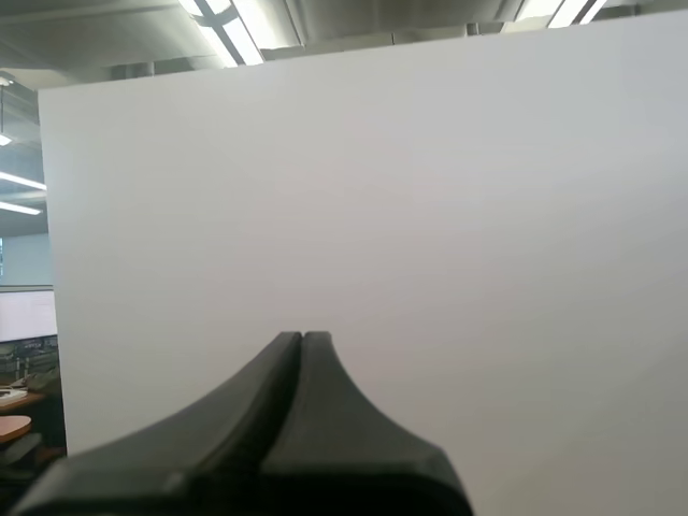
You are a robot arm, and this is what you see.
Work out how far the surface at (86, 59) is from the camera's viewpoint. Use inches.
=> 120.0 in
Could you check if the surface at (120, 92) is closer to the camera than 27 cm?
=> No
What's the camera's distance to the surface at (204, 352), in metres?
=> 0.589 m
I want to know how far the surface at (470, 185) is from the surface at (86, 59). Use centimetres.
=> 353.0 cm
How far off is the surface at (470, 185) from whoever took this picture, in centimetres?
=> 56.7 cm
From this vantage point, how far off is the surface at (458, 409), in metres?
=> 0.554 m
